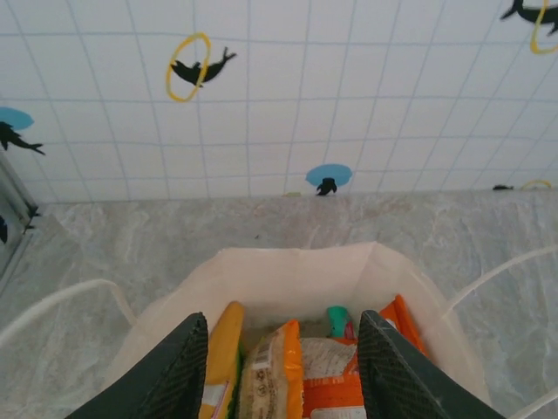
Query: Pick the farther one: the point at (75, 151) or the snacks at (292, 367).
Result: the point at (75, 151)
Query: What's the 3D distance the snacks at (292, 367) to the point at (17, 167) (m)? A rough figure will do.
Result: 0.59 metres
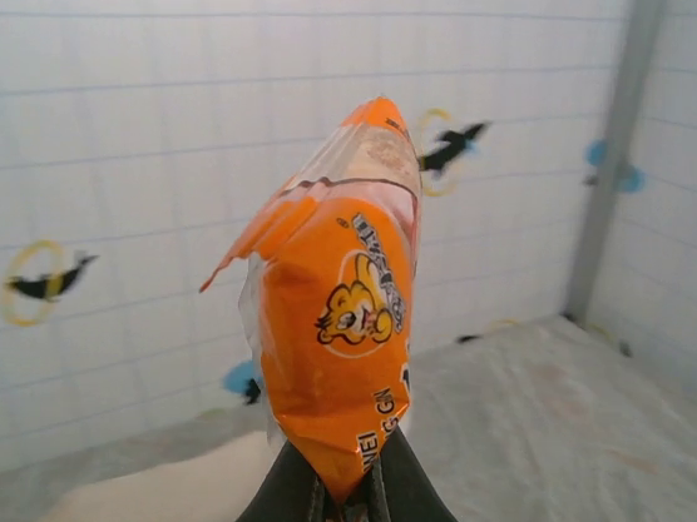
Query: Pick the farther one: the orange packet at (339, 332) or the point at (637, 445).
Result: the point at (637, 445)
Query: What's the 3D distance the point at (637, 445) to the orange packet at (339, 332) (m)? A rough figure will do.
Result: 0.73 metres
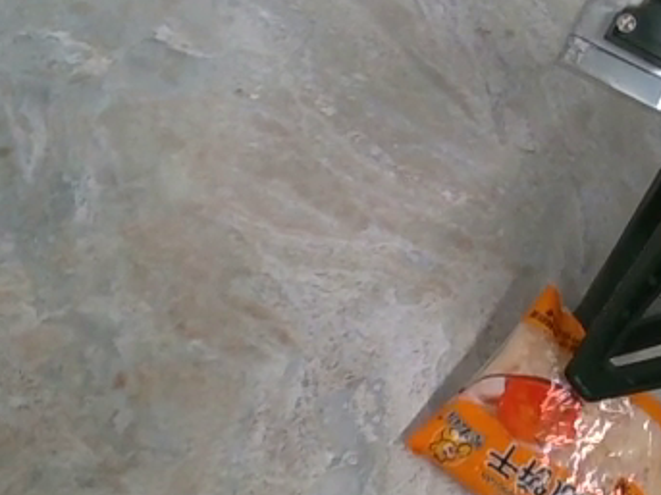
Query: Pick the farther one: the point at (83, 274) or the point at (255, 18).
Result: the point at (255, 18)
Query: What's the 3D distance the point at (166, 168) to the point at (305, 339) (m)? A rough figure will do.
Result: 0.08 metres
